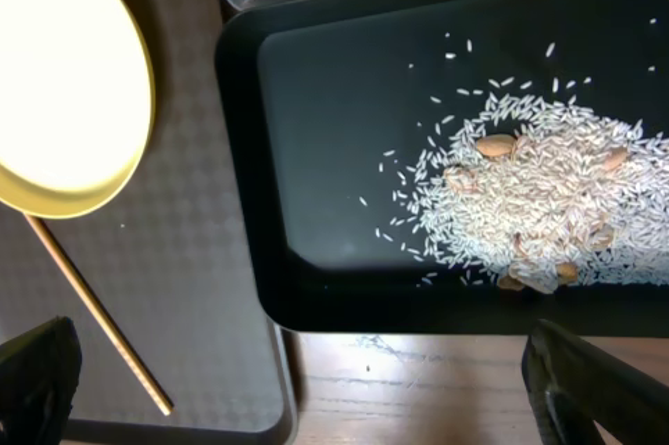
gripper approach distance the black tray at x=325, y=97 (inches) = 7.8
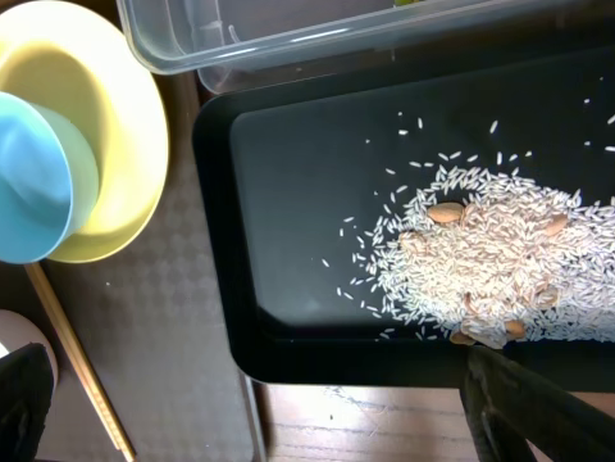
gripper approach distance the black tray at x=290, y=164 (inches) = 7.8
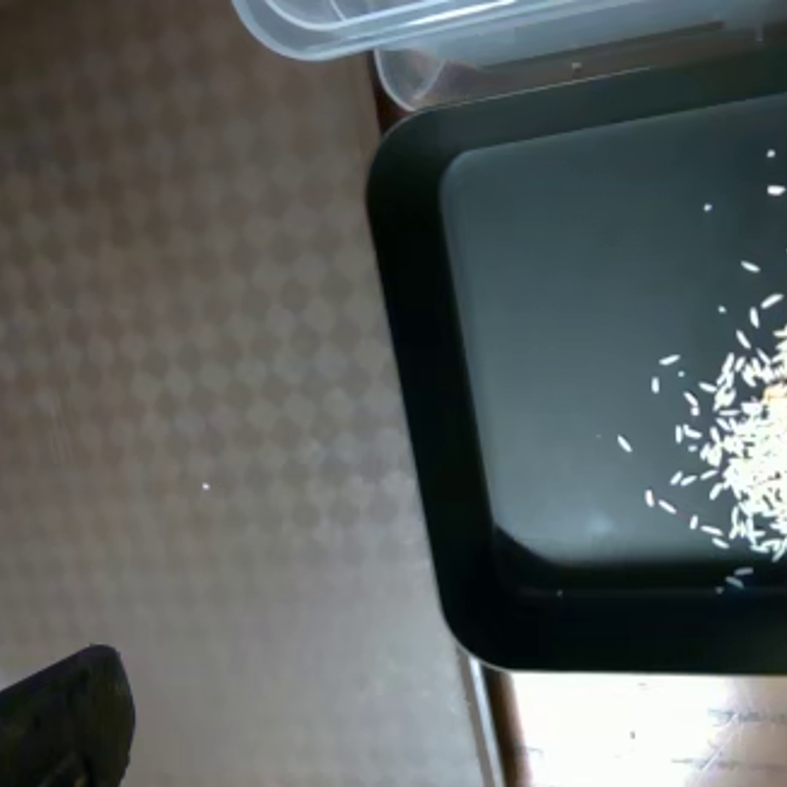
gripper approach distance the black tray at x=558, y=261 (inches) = 7.8
